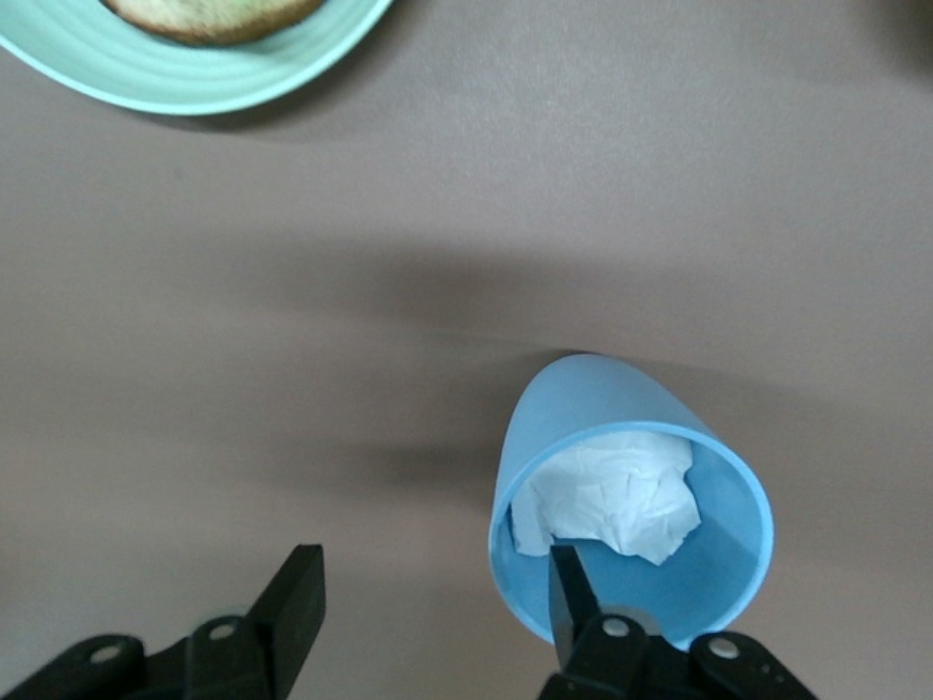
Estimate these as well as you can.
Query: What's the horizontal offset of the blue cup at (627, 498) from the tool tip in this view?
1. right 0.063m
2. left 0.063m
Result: 1.
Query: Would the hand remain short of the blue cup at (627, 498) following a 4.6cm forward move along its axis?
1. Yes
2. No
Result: 2.
